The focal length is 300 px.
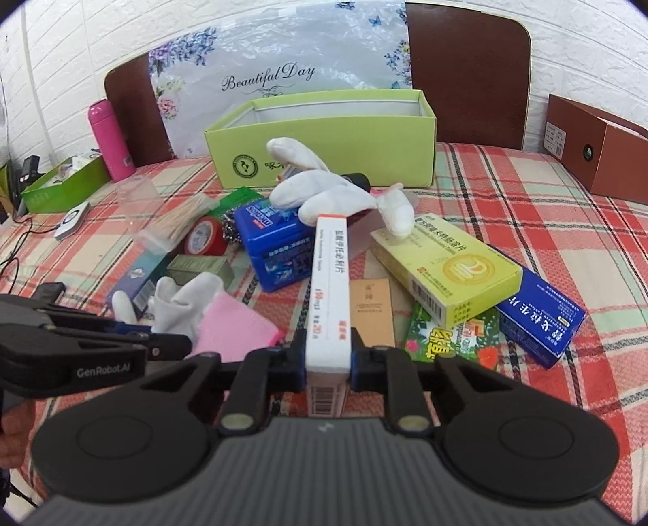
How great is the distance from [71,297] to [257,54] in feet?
1.51

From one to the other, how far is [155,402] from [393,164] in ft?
1.07

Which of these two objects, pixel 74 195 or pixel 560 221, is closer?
pixel 560 221

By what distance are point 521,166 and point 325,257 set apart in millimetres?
388

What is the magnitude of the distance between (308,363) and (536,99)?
576mm

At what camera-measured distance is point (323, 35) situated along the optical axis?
0.38 metres

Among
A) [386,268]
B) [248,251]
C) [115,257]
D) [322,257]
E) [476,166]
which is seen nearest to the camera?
[322,257]

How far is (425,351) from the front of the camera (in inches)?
6.66

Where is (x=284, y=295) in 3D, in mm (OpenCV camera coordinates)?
(-33, 26, 240)

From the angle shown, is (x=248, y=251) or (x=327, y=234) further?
(x=248, y=251)

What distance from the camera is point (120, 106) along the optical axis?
0.50 metres

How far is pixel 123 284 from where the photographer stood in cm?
24.0

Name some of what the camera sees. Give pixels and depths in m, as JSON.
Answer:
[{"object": "green packet", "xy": [450, 336], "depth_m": 0.175}, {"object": "blue carton", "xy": [543, 312], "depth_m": 0.173}]

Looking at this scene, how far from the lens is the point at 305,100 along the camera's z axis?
430 mm

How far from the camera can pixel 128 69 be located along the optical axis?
17.25 inches

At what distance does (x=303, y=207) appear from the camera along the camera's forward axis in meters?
0.21

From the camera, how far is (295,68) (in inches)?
16.52

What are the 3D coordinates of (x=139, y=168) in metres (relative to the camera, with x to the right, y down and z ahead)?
(-0.438, -0.224, 0.585)
